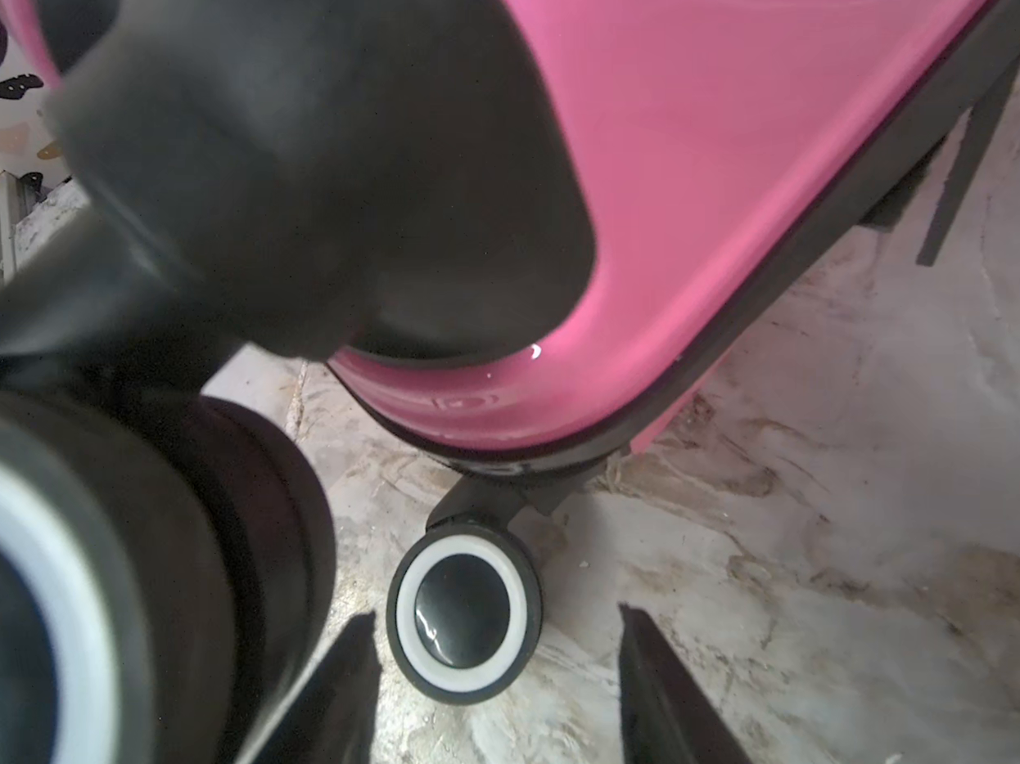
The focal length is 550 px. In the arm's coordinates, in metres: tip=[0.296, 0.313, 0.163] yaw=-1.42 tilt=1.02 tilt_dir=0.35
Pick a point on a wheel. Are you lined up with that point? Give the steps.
Wheel: at (467, 587)
Spot straight below the gripper: (612, 656)
Error right in the picture ≈ -0.038 m
Error up in the picture ≈ 0.017 m
Picture right, in the arm's axes = (cos(yaw), sin(yaw)) = (cos(-1.42), sin(-1.42)) = (0.150, -0.989)
Picture up, in the arm's axes = (-sin(yaw), cos(yaw)) = (0.989, 0.150)
Move = error right · picture right + error up · picture up = -0.038 · (0.150, -0.989) + 0.017 · (0.989, 0.150) = (0.011, 0.040) m
Goal = tip + move = (0.296, 0.313) + (0.011, 0.040) = (0.307, 0.353) m
Length of the move = √(0.011² + 0.040²) = 0.041 m
Lined up (within 0.02 m)? 0.041 ≥ 0.02, so no
